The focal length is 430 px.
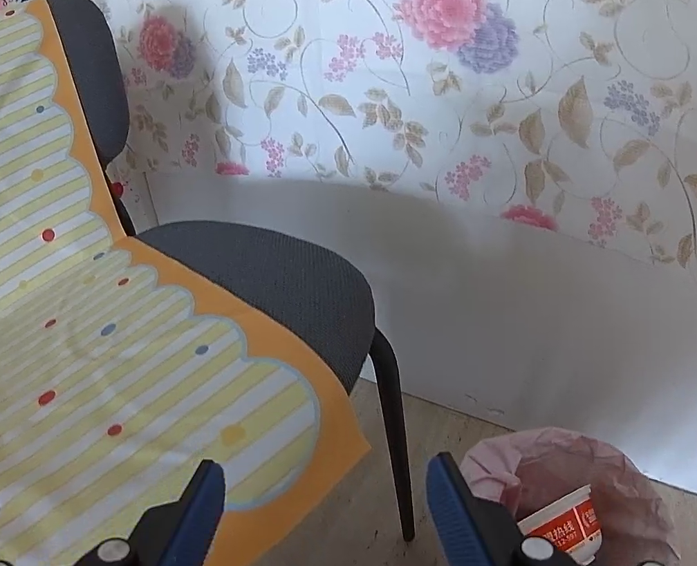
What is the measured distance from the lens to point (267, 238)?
38.5cm

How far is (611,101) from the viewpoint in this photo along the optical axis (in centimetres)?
39.9

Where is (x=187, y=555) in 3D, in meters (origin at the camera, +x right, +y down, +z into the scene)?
(-0.035, 0.057, 0.073)

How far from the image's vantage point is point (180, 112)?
70.3 cm

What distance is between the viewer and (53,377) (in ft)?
0.854

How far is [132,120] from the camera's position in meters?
0.763

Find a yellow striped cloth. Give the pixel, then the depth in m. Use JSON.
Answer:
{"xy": [1, 312], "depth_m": 0.356}

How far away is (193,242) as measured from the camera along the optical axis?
0.399 m

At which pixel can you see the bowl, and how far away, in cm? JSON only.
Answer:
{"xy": [561, 523], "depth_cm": 36.6}

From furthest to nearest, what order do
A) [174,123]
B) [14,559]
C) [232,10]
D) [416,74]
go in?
[174,123], [232,10], [416,74], [14,559]

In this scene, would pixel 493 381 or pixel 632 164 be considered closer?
pixel 632 164

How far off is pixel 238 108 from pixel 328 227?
0.253 m

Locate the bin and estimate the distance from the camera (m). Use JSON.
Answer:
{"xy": [602, 458], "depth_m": 0.385}

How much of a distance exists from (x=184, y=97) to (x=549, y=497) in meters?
0.842

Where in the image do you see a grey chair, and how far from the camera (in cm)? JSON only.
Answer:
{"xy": [271, 284], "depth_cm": 32.2}

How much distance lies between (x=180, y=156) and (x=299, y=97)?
303 millimetres

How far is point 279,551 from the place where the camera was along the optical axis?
56.1 cm

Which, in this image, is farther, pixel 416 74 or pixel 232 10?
pixel 232 10

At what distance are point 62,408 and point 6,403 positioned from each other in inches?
2.51

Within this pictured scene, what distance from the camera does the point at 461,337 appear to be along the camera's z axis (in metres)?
0.692

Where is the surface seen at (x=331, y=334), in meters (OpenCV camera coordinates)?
(-0.011, 0.034, 0.281)
